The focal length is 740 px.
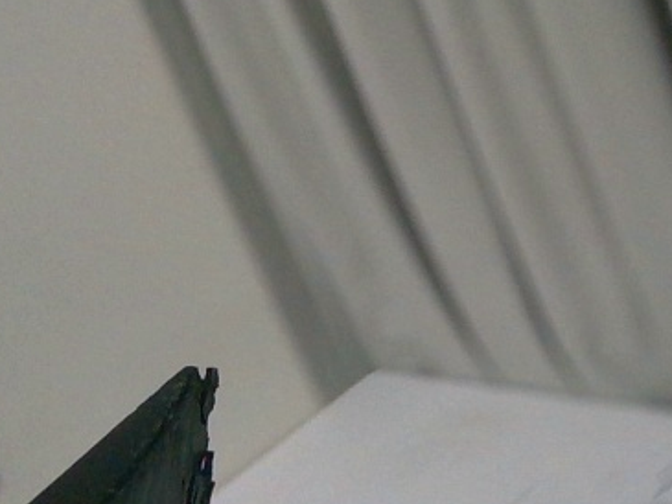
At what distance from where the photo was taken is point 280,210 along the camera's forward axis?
0.943m

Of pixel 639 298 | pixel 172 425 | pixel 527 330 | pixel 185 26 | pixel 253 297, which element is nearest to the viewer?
pixel 172 425

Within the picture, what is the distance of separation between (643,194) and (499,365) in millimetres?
329

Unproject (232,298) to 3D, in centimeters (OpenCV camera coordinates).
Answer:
(-12.5, 5.7, 93.0)

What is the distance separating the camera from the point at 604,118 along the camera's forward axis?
514 millimetres

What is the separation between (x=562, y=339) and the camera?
703 millimetres

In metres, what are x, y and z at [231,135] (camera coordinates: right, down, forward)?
(-0.128, -0.145, 0.920)

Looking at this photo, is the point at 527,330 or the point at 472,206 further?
the point at 527,330

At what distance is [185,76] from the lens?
2.909 feet

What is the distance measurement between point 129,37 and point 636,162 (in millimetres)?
593

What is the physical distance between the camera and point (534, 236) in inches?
25.40

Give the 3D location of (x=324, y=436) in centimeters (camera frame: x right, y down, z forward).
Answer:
(-1.1, 22.5, 91.9)

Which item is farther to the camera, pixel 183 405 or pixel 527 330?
pixel 527 330

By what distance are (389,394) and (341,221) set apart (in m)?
0.238

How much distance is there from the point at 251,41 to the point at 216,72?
0.311ft

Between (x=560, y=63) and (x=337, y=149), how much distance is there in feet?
1.014

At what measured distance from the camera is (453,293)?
78.5cm

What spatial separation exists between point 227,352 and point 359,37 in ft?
1.453

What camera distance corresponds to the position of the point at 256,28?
78.0 centimetres

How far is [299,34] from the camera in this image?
0.721 m

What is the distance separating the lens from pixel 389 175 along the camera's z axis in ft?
2.453

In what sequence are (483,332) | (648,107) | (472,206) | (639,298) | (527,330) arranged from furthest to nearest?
(483,332)
(527,330)
(472,206)
(639,298)
(648,107)
